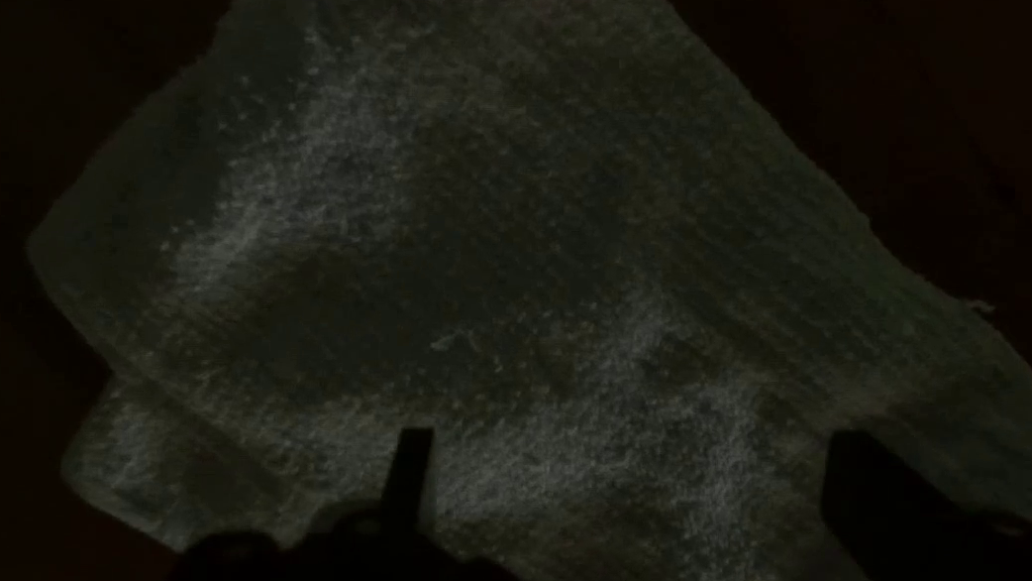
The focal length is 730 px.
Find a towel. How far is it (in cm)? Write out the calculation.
Location: (455, 217)
Edges: (55, 300), (973, 310)
Span in pixels = √((973 − 55)² + (310 − 300)²) = 918 px
True span ≈ 24.2 cm
Distance from the camera = focal length × true span / span in pixels = 730 × 24.2 / 918 = 19.2 cm
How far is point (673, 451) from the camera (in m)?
0.21
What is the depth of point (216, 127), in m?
0.18
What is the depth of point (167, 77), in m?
0.19
